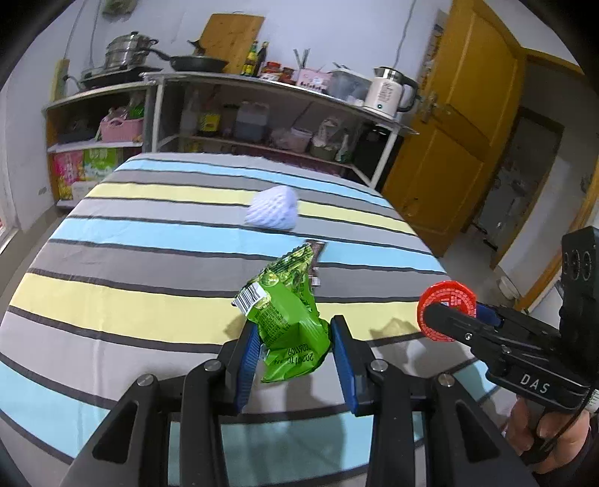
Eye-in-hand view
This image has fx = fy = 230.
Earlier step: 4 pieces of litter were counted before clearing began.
1. When you look at this photo, can you tell me which of the two, the surface at (433, 154) or the surface at (255, 281), is positioned farther away from the camera that took it? Answer in a sentence.
The surface at (433, 154) is more distant.
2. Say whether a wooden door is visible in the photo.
Yes, it is.
3. The surface at (480, 272) — depth? (Unit: millimeters) Tell me briefly.
Around 1726 millimeters.
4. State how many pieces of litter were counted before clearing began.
4 pieces
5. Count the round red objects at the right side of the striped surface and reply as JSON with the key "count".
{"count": 1}
6. If I'm looking through this camera, how far away is the surface at (337, 454)? (Unit: millimeters) Tell me briefly.
Estimated at 111 millimeters.
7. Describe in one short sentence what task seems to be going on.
A gripper is picking up a crumpled green wrapper from a striped surface, perhaps to tidy up.
8. Which is the more distant of the striped bench near (131, 299) and the crumpled green wrapper near (286, 312)? Answer in a sentence.
The farther one is the striped bench.
